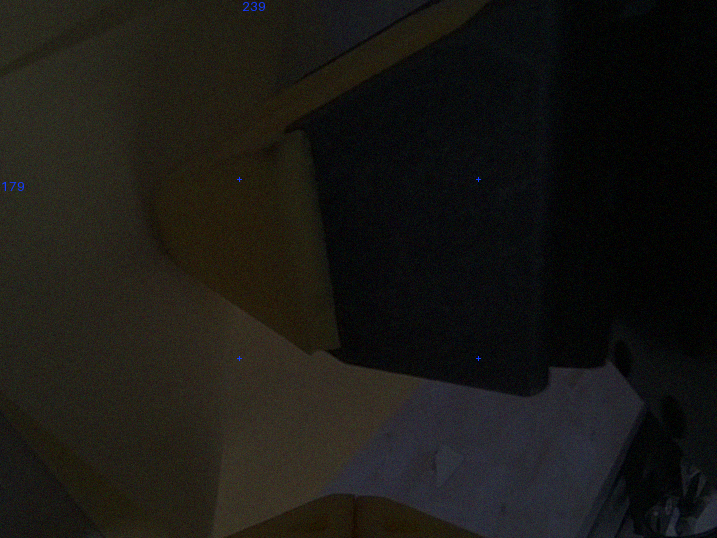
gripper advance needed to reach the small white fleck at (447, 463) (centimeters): 7.1
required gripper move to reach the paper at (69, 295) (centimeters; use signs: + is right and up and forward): (-4.7, 3.3, 1.7)
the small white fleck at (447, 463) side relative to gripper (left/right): right
